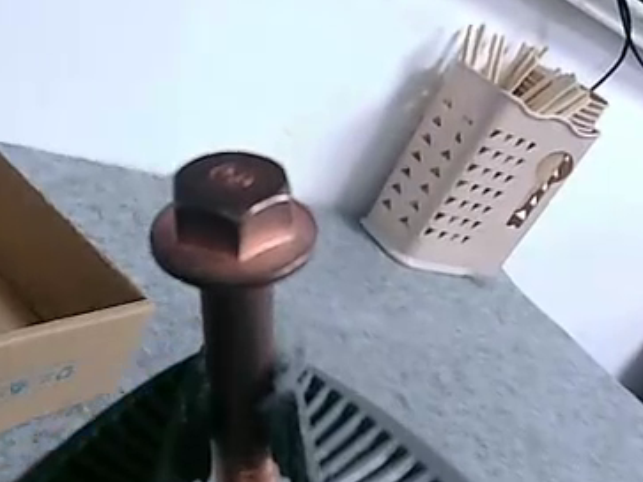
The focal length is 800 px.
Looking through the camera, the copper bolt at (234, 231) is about 4 in away.
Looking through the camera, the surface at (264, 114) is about 24 in away.
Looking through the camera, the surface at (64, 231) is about 13 in away.
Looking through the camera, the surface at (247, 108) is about 23 in away.
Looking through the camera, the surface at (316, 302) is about 21 in away.
